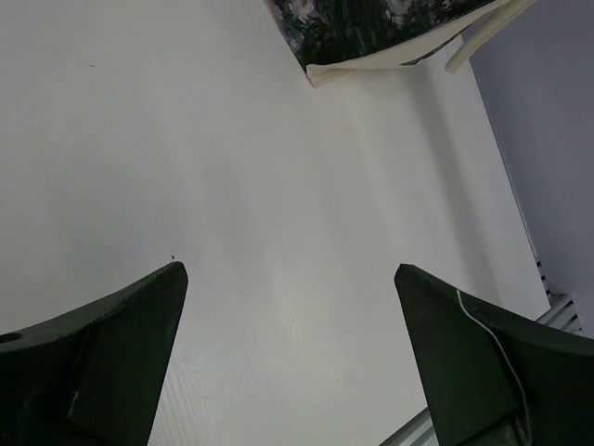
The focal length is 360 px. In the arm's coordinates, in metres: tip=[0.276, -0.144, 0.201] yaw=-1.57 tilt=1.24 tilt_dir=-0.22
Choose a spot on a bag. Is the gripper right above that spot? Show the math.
Bag: at (335, 36)
Spot straight below the gripper: (167, 306)
Error right in the image ≈ 0.131 m
Error up in the image ≈ 0.303 m
Image right, in the arm's axes = (cos(yaw), sin(yaw)) = (cos(-1.57), sin(-1.57)) = (0.001, -1.000)
Image up, in the arm's axes = (-sin(yaw), cos(yaw)) = (1.000, 0.001)
Move = error right · image right + error up · image up = 0.131 · (0.001, -1.000) + 0.303 · (1.000, 0.001) = (0.303, -0.131) m
New position = tip + move = (0.276, -0.144) + (0.303, -0.131) = (0.579, -0.275) m
Distance to move = √(0.303² + (-0.131)²) = 0.330 m
Lined up (within 0.02 m)? 0.330 ≥ 0.02, so no
